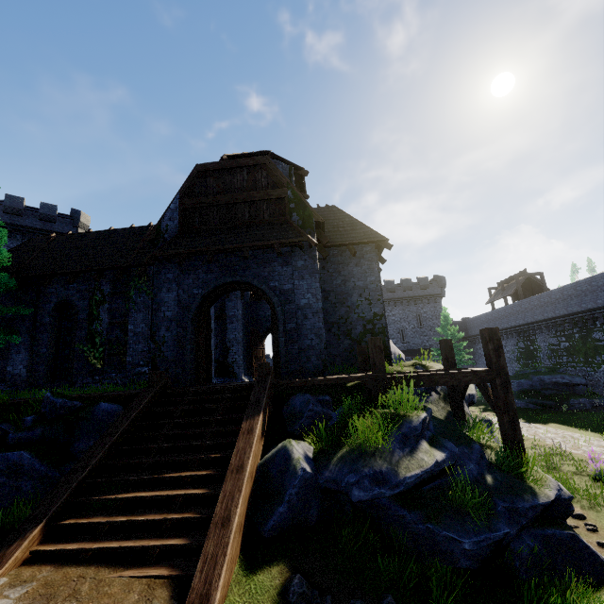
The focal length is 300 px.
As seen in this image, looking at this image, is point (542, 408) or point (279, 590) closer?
point (279, 590)

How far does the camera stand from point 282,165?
1694cm

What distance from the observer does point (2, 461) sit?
5.82 m

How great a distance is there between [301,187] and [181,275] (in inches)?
433

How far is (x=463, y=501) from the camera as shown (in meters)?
5.36

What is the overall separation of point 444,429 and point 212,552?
225 inches

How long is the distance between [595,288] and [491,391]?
2468 cm

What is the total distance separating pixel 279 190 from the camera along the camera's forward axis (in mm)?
12109

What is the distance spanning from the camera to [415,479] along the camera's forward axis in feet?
16.8

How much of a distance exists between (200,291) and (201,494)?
307 inches

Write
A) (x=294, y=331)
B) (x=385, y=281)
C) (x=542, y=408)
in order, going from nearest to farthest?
1. (x=294, y=331)
2. (x=542, y=408)
3. (x=385, y=281)

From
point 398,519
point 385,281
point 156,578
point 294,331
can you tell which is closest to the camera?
point 156,578

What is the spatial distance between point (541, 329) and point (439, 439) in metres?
32.9

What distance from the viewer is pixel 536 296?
3091 cm

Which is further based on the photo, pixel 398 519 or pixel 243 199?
pixel 243 199

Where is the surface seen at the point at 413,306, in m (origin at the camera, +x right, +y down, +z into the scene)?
(16.99, 0.65, 45.88)

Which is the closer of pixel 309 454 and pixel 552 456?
pixel 309 454

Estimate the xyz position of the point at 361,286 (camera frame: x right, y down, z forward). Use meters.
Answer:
(2.80, -0.73, 14.12)

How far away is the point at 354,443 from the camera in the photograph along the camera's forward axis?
5836 millimetres

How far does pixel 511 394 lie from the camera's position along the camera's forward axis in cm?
745

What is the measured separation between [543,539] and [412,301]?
42422 millimetres

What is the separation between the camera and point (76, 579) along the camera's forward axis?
12.6ft

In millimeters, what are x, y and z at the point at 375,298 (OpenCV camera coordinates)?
(3379, -153, 13953)
